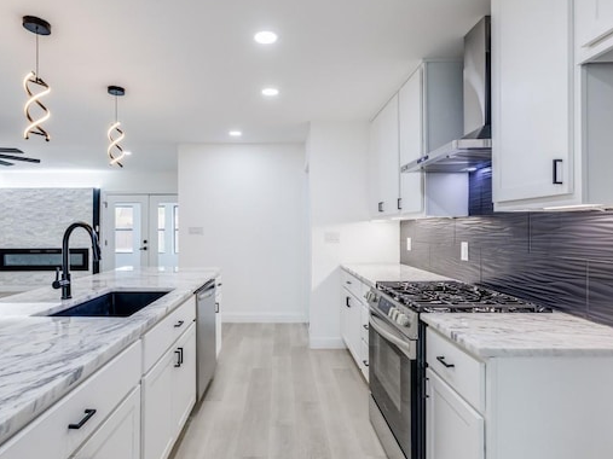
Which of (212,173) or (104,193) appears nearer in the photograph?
(212,173)

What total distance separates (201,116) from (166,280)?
206 cm

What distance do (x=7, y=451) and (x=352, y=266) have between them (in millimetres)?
3516

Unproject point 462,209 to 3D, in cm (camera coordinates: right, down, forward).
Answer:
(110, -14, 282)

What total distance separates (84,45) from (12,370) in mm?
2232

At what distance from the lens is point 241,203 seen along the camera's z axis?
5.51m

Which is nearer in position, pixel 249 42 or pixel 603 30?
pixel 603 30

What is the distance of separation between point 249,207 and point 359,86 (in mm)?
2691

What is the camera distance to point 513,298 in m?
2.13

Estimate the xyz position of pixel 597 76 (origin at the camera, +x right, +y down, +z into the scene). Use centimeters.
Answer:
(96, -51, 134)

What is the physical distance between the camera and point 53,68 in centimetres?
278

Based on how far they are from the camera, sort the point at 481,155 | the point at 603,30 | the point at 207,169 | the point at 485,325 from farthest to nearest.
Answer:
1. the point at 207,169
2. the point at 481,155
3. the point at 485,325
4. the point at 603,30

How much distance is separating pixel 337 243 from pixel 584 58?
3259mm

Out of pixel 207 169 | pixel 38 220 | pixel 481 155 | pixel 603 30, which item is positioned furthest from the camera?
pixel 38 220

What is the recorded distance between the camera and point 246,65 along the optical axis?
9.34ft

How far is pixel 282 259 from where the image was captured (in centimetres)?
558

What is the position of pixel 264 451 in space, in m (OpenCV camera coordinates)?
(-0.26, 1.34, 2.35)

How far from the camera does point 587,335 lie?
4.87 ft

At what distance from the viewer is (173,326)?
2150 mm

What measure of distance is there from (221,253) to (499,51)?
4.38 meters

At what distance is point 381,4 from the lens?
212cm

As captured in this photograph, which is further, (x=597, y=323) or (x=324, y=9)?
(x=324, y=9)

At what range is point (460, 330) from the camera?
4.97ft
